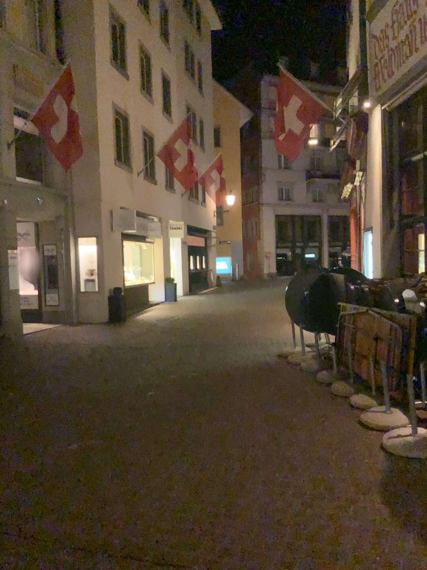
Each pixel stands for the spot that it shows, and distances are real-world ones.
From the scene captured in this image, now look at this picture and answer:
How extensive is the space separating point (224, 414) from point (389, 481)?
6.20ft

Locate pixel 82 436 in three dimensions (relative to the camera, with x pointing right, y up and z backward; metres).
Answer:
(-1.20, -1.45, -4.37)

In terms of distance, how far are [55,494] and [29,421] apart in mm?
1802

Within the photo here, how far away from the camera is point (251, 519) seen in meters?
2.77

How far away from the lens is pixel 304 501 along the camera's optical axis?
2.90m

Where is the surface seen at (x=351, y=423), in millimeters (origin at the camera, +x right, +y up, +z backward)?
(1196, -1242, -4094)

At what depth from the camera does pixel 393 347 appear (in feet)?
14.5

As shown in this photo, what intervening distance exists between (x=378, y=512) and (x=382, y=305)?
242 centimetres

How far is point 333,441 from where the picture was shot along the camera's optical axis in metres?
3.75

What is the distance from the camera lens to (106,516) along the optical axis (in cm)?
296

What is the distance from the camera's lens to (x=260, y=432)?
13.4ft

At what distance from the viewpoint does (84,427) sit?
459 cm

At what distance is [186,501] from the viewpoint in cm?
304

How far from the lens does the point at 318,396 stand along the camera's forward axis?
16.0 ft

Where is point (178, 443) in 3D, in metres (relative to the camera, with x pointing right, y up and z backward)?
(-0.29, -1.39, -4.01)
